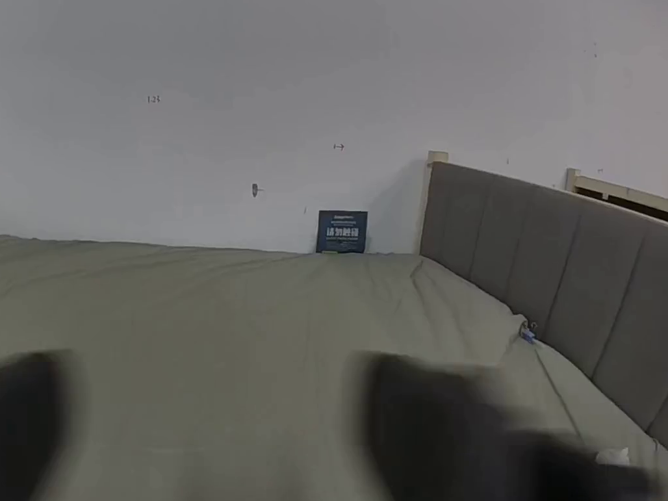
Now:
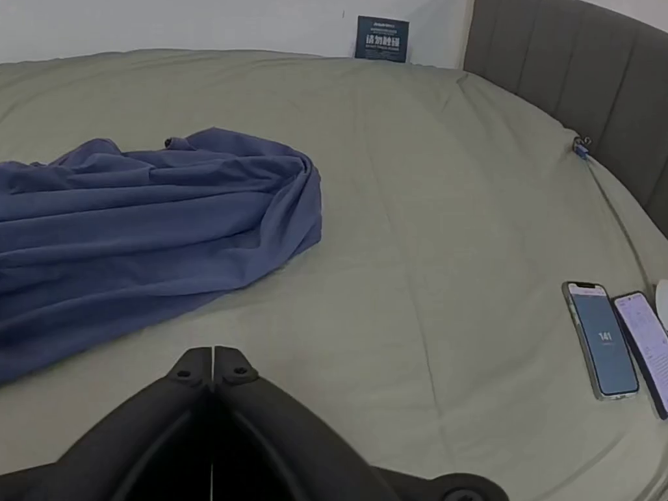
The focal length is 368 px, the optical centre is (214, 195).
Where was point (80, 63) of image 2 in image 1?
[57, 251]
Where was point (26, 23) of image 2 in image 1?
[9, 195]
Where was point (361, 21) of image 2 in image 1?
[322, 215]
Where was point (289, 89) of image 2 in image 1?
[250, 304]
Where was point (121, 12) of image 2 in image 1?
[99, 201]
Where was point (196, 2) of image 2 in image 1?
[169, 198]
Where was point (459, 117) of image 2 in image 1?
[410, 321]
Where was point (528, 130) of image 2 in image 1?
[476, 324]
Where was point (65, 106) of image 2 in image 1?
[42, 310]
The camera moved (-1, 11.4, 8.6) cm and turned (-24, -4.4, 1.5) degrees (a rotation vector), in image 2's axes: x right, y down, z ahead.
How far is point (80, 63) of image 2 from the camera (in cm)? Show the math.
Same point in image 1: (57, 251)
Lens distortion: too large to triangulate
Estimated depth ~ 97.1 cm
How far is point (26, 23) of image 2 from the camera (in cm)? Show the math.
Same point in image 1: (9, 195)
Lens distortion: too large to triangulate
Estimated depth ~ 112.6 cm
